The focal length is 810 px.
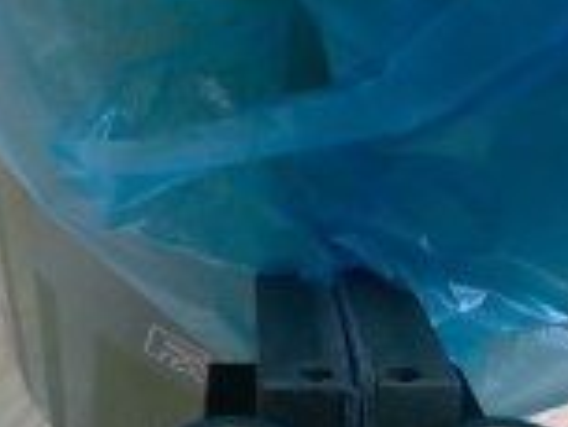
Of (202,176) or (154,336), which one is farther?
(154,336)

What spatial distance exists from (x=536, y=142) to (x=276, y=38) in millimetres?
31

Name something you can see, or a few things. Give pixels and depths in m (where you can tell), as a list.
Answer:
- bin wall (68, 350): 0.181 m
- blue film (499, 72)

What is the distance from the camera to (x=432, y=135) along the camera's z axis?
0.09 m

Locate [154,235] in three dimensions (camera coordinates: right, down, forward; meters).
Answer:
(-0.018, 0.003, 0.112)

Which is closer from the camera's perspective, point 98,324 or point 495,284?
point 495,284

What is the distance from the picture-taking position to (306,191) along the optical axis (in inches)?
3.89

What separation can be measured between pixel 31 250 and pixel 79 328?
2.0cm

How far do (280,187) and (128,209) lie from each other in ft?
0.07

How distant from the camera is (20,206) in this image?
0.16 metres

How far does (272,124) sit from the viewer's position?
0.09m

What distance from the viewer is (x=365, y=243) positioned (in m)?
0.10

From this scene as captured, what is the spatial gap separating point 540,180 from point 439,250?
15 mm

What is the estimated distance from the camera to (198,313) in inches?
5.32

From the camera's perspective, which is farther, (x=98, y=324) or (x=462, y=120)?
(x=98, y=324)

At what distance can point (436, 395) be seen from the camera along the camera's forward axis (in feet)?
0.26

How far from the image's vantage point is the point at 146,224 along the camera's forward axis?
0.11 meters

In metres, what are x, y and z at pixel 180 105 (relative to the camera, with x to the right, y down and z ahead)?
(-0.012, -0.012, 0.096)
